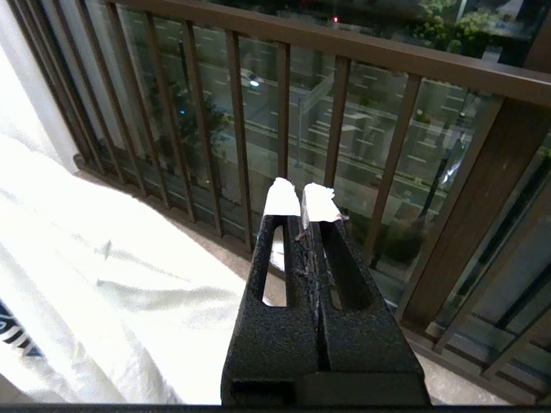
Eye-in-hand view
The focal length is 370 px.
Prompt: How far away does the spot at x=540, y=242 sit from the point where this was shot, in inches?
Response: Around 27 in.

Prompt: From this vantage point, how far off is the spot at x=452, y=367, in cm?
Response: 96 cm.

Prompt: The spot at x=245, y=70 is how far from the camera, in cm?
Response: Depth: 86 cm.

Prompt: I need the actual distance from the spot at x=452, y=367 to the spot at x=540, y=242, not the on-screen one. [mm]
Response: approx 450 mm

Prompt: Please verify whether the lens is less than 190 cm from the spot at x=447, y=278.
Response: yep

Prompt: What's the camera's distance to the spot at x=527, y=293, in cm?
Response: It's about 76 cm away.

